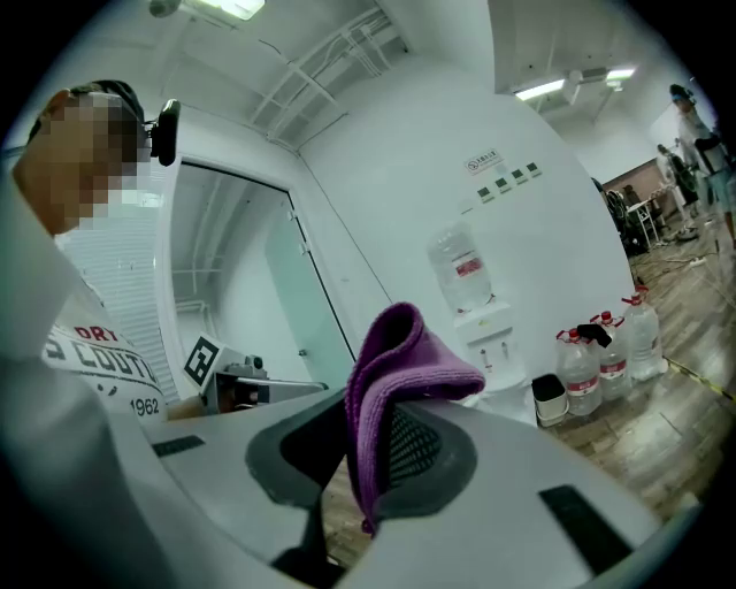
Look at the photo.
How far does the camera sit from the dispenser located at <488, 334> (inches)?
around 28.9 in
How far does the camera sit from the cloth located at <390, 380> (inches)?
around 3.4 in
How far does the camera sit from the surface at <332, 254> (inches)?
around 53.8 in
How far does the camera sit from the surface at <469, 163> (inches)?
around 33.7 in
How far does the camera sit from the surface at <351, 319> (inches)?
around 48.7 in
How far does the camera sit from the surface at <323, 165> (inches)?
around 56.3 in
